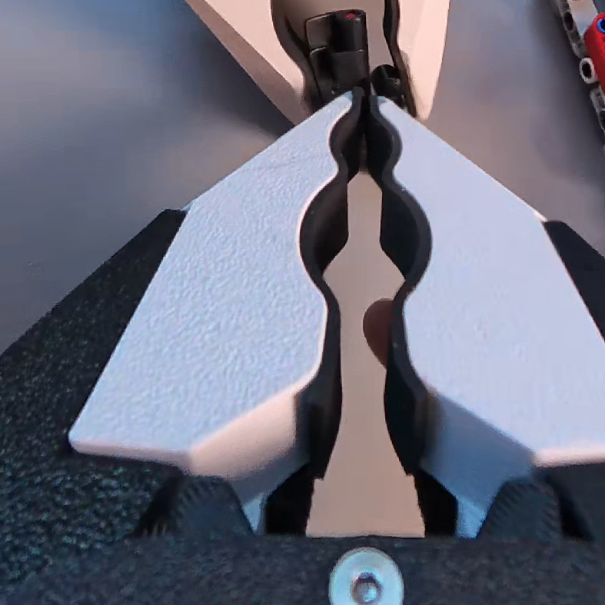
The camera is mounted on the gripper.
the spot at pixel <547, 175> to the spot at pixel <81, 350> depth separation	9cm
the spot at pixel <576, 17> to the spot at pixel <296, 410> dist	15cm
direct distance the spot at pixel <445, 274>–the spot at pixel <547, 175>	11cm
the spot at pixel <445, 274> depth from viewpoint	8cm
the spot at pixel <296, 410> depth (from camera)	7cm
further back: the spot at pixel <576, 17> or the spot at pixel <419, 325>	the spot at pixel <576, 17>
